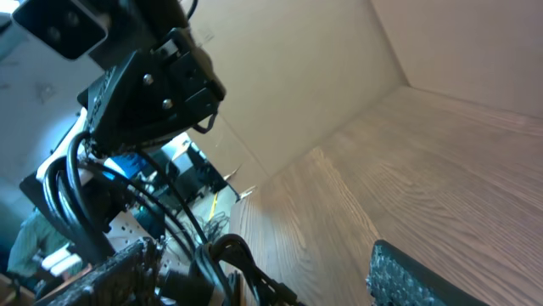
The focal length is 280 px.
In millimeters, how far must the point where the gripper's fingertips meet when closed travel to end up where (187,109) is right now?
152

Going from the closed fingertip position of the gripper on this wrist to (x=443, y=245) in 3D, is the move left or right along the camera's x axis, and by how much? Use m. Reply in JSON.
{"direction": "right", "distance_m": 0.293}

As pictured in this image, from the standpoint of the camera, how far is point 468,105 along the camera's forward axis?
697 mm

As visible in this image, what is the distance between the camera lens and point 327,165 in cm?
90.2

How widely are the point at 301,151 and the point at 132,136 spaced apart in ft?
3.094

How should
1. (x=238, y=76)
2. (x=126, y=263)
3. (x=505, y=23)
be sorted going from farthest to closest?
(x=238, y=76) → (x=505, y=23) → (x=126, y=263)

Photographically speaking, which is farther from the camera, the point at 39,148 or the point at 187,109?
the point at 39,148

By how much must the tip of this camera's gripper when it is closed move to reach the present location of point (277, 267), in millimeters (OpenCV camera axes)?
(19, 244, 570)

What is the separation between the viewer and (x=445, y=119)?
71.1 centimetres

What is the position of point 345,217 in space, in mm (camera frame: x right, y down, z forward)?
(183, 156, 656)

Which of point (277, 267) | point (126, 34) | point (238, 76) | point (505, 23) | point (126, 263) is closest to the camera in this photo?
point (126, 263)

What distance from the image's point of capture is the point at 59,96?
3.642 m

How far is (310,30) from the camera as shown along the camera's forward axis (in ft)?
3.196

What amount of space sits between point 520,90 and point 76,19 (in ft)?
2.331

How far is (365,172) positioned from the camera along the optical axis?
74.7 cm

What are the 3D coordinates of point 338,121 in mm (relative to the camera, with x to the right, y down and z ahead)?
(269, -116, 1075)

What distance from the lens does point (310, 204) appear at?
0.783m

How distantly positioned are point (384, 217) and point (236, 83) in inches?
26.96

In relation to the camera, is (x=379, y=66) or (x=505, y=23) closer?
(x=505, y=23)

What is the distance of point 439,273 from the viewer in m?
0.427

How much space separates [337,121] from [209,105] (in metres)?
0.916

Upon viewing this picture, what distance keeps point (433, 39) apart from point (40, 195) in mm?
889

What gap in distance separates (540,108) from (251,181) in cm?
86.3

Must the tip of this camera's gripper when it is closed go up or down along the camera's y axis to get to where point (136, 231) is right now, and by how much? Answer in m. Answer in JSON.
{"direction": "down", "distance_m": 0.107}

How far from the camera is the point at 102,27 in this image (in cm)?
19.3

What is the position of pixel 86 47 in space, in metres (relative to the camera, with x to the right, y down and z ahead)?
(-0.131, -0.075, 0.196)

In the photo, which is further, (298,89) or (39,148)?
(39,148)
